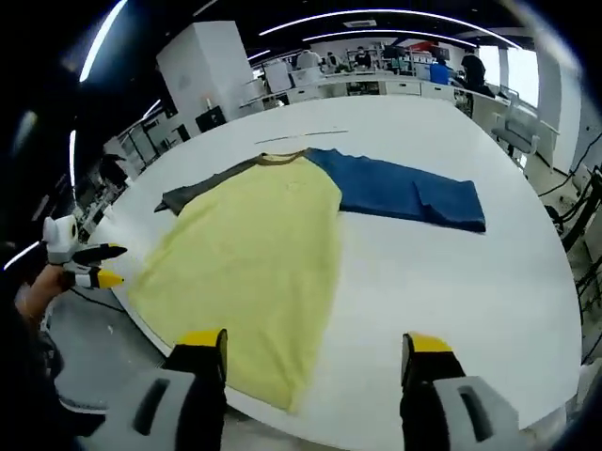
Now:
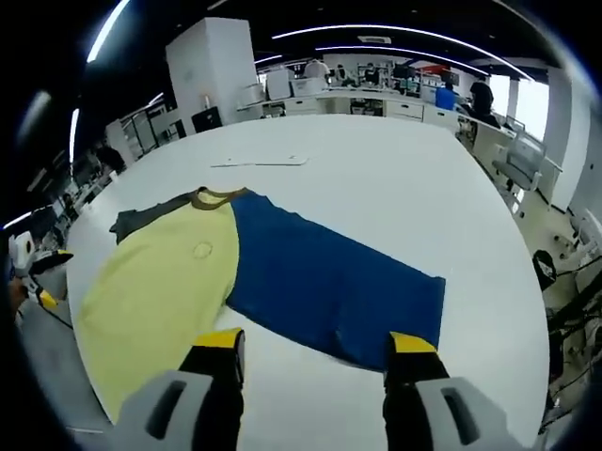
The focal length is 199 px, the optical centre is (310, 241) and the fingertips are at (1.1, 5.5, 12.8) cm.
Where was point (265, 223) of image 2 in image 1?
[344, 164]
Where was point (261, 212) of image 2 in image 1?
[336, 159]
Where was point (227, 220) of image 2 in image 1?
[309, 166]
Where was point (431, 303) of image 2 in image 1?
[469, 196]
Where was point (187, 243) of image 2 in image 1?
[273, 187]
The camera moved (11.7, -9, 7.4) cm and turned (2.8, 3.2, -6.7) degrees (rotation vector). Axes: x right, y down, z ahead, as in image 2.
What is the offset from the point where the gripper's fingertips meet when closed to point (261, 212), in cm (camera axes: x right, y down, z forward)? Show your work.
In image 1: (336, 159)
Lens distortion: too large to triangulate
Estimated depth ≈ 28.3 cm
Right of the camera ≈ -7.2 cm
Down from the camera ≈ -4.2 cm
From the fingertips = (right, down, depth) − fingertips = (-7.2, -4.2, 28.3) − (1.1, 5.5, 12.8) = (-8.3, -9.7, 15.5) cm
If I closed now, would that point be between the fingertips? no
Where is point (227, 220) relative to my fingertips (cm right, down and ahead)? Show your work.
In image 1: (309, 166)
Lens distortion: too large to triangulate
Estimated depth ≈ 28.2 cm
Right of the camera ≈ -12.6 cm
Down from the camera ≈ -3.2 cm
From the fingertips = (right, down, depth) − fingertips = (-12.6, -3.2, 28.2) − (1.1, 5.5, 12.8) = (-13.7, -8.7, 15.4) cm
If I closed now, would that point be between the fingertips? no
